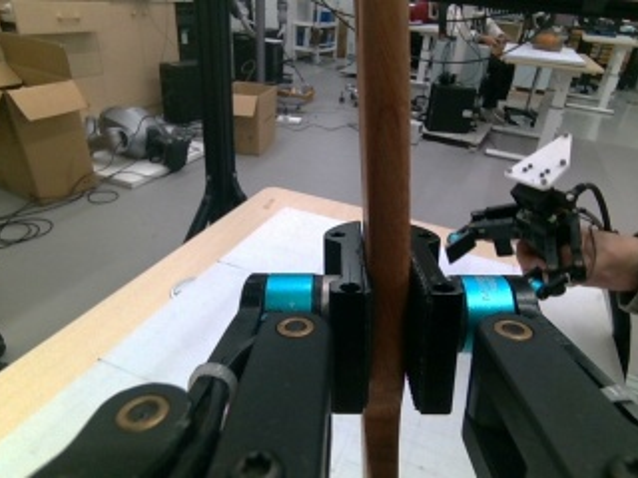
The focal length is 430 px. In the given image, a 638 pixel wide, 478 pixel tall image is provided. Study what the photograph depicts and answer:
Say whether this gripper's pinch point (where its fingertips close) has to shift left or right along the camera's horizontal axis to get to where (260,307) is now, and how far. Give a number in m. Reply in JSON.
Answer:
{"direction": "left", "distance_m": 0.025}

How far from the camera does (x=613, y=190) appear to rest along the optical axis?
2.700m

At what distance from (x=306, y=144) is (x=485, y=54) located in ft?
5.095

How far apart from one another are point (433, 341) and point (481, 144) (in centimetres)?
354.2

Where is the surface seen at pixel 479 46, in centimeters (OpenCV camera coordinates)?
(124.1, -148.7, 327.8)

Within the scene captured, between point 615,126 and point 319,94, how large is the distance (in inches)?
117.09

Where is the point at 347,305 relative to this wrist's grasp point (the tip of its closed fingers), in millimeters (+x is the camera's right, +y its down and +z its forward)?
(-9, 5, -34)

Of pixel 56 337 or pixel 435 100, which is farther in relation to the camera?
pixel 435 100

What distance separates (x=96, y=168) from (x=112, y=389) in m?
2.213

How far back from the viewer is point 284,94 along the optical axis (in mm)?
3977

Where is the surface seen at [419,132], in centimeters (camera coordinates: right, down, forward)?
(75.9, -80.3, 322.4)

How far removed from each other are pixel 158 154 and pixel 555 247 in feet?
7.879

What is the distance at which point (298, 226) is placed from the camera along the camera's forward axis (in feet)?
2.304

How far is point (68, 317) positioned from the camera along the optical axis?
1419 mm

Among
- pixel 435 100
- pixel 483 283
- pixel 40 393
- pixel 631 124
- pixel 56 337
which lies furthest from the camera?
pixel 631 124

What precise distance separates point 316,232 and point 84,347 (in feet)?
1.166

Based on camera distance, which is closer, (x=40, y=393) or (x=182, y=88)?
(x=40, y=393)

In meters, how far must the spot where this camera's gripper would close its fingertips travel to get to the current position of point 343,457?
0.304

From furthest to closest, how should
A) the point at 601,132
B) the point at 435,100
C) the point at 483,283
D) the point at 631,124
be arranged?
the point at 631,124 → the point at 601,132 → the point at 435,100 → the point at 483,283

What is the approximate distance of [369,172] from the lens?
0.079m

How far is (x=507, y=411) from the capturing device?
0.197ft

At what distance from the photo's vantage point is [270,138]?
9.644 feet

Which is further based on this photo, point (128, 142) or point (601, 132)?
point (601, 132)

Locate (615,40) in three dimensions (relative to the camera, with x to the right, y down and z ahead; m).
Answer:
(3.132, -2.101, 4.417)

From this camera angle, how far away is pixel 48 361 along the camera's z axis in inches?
17.23

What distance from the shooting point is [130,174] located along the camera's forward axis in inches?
91.41

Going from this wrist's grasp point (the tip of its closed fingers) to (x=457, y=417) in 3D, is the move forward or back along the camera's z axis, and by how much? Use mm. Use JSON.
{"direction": "forward", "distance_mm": 286}
